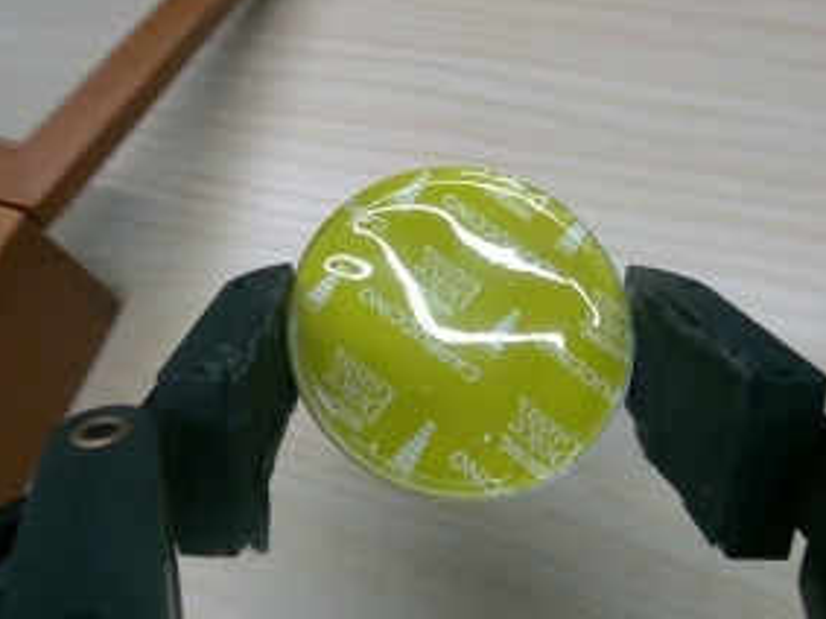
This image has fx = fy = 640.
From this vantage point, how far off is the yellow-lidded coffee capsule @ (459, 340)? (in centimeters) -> 8.3 centimeters
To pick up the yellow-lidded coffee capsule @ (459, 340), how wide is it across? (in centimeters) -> 4.6 centimeters
